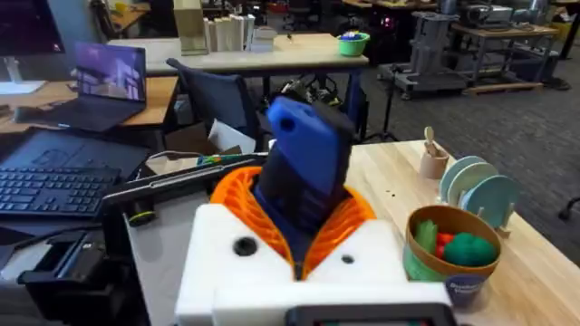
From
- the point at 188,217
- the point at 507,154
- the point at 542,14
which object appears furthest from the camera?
the point at 542,14

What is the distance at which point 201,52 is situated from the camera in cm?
231.4

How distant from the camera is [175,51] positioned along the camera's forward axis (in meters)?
2.368

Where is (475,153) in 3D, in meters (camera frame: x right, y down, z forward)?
(1.523, -0.037, 2.783)

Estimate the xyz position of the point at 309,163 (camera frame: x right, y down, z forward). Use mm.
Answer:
(7, 3, 160)

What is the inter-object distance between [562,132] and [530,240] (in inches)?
128.95

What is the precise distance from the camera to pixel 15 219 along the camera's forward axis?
67.7cm

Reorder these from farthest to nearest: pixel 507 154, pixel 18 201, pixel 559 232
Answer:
pixel 507 154
pixel 559 232
pixel 18 201

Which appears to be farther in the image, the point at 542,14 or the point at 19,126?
the point at 542,14

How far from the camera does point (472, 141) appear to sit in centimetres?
296.4

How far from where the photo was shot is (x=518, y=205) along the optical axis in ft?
7.133

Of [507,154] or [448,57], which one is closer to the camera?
[507,154]

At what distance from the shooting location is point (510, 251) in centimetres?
61.4

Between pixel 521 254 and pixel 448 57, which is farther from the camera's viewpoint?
pixel 448 57

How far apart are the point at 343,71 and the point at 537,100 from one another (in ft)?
9.549

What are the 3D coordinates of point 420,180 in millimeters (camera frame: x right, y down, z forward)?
(312, 56, 815)

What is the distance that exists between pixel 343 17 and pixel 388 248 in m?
5.694

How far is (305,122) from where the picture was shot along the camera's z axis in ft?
0.505

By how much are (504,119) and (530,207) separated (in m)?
1.547

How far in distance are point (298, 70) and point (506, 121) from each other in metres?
2.379

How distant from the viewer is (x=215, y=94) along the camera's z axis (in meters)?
1.465

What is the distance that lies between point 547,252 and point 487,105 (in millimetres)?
3630

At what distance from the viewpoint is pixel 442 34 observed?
379.2 cm
